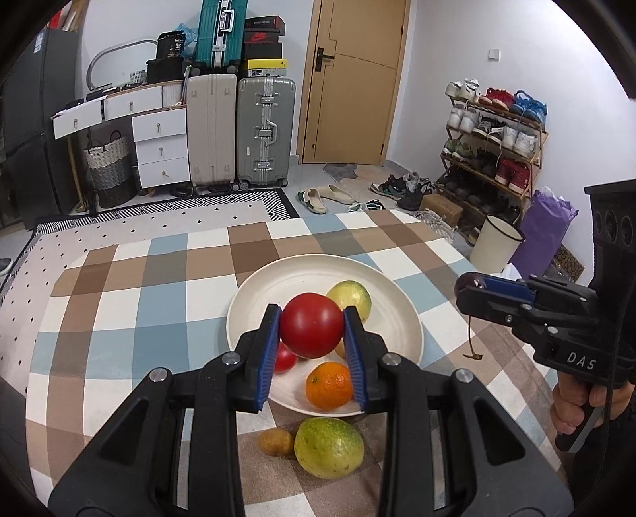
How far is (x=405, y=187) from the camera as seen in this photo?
2059 millimetres

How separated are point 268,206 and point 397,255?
4.382 feet

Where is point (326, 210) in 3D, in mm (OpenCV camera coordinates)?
(103, -265, 1620)

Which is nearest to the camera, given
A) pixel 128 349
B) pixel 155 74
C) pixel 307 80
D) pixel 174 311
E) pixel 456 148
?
pixel 128 349

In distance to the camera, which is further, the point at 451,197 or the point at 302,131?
the point at 302,131

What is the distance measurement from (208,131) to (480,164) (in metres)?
1.993

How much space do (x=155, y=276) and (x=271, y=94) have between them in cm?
161.7

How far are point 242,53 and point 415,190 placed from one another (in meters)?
1.828

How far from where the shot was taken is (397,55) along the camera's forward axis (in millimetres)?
1948

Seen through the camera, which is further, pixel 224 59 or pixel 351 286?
pixel 224 59

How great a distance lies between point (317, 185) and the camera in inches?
80.10

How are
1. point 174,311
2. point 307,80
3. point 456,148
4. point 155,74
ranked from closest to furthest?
point 174,311, point 155,74, point 456,148, point 307,80

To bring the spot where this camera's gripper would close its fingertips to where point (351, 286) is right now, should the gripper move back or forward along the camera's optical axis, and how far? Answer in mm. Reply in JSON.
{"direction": "forward", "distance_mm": 150}

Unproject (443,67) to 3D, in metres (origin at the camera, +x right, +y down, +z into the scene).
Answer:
(1.311, -1.808, 1.648)

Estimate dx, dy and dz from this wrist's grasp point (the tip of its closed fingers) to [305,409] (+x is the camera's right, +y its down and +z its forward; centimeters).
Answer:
(-0.5, 11.8, 6.7)

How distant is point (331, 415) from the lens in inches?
7.18

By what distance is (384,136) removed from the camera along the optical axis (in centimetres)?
256.4

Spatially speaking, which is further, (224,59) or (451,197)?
(451,197)

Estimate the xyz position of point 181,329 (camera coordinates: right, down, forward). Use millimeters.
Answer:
(-164, 101, 269)

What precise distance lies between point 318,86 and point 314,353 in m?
2.513

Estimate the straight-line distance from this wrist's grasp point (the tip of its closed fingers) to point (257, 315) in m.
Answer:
0.185

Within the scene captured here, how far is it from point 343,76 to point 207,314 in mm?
2545

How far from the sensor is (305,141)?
2.341 metres

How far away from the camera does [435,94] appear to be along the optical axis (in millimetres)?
1863

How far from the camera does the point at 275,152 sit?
1.763 meters

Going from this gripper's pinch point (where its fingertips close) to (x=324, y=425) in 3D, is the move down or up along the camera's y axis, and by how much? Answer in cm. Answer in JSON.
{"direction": "down", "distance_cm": 10.8}

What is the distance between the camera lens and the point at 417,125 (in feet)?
7.326
